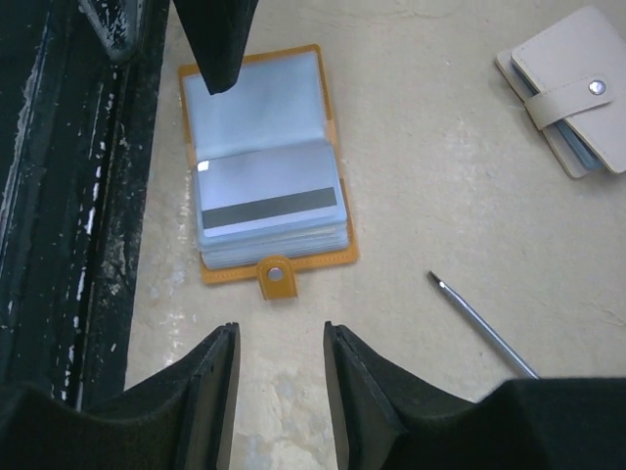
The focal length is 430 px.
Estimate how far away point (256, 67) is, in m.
0.30
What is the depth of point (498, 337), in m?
0.26
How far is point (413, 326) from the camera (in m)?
0.27
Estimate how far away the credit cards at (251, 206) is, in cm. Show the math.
Physical size ~ 9.3 cm
Endpoints: (196, 216), (341, 192)
Apparent size = sqrt((341 - 196)**2 + (216 - 192)**2) = 147 px
Depth = focal length * physical size / apparent size = 430 * 9.3 / 147 = 27.2 cm
